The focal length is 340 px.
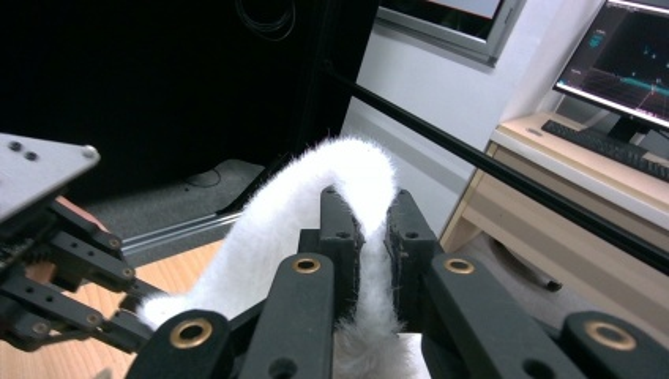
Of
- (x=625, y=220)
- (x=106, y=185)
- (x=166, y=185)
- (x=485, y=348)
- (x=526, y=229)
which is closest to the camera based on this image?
(x=485, y=348)

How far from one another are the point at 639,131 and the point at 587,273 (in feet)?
2.062

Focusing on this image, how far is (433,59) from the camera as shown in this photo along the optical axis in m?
1.309

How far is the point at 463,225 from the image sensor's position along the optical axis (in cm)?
154.3

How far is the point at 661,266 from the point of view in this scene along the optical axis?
0.748 m

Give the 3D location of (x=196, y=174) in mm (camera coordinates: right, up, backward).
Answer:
(-664, 71, -1654)

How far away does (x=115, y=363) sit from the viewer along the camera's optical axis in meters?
0.425

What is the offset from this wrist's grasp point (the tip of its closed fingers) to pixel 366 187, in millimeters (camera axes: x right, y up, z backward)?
(2, 7, -2)

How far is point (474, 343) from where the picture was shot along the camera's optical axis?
0.171ft

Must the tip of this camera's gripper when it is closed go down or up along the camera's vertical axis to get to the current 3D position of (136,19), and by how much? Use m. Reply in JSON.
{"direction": "up", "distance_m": 0.548}

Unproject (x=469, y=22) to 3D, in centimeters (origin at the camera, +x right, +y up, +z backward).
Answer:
(47.3, 58.1, -119.0)

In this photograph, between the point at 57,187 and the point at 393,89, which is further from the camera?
the point at 393,89

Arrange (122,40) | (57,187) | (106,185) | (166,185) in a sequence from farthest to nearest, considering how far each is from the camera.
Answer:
(166,185), (106,185), (122,40), (57,187)

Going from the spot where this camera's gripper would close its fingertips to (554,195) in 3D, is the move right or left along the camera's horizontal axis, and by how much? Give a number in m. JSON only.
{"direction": "right", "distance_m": 0.560}

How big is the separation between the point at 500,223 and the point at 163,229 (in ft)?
4.504

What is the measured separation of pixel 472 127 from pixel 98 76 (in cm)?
130.4

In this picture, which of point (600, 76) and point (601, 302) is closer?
point (601, 302)

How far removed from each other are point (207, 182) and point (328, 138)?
0.713 metres

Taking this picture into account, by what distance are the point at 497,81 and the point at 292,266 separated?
1293 millimetres

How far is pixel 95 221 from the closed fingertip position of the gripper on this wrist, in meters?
0.195

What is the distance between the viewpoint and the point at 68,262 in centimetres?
20.4

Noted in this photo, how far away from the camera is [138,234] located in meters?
1.385

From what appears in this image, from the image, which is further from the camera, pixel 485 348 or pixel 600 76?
pixel 600 76

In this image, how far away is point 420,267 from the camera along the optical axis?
80 mm

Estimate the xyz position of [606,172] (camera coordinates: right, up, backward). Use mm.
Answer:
(834, 50, -1040)

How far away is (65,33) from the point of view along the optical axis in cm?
99.5
